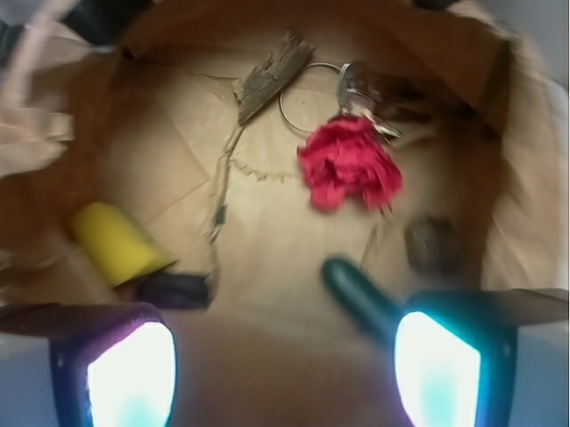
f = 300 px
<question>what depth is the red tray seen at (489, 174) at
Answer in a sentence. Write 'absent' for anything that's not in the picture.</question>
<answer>absent</answer>
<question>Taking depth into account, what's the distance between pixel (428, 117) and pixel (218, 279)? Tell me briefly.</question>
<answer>About 17.8 cm, straight-line.</answer>
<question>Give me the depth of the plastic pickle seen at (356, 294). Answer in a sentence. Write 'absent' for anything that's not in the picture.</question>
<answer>It's 18.0 cm away.</answer>
